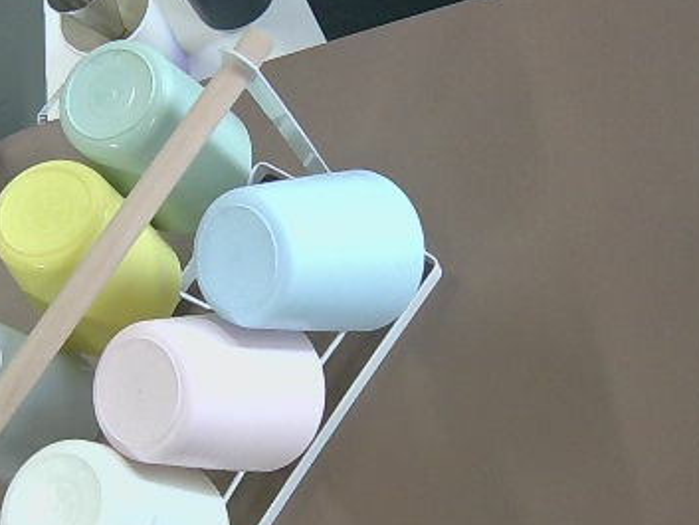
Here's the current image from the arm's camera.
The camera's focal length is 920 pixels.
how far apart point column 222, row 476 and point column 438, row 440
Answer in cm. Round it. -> I'd say 12 centimetres.
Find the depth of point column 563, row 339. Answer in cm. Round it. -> The camera is 48 centimetres from point column 563, row 339.
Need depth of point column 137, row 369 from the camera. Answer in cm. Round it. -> The camera is 36 centimetres from point column 137, row 369.
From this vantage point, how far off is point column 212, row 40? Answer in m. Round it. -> It's roughly 0.73 metres from the lens.
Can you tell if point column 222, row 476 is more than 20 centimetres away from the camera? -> Yes
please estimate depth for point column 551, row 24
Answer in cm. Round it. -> 55 centimetres.
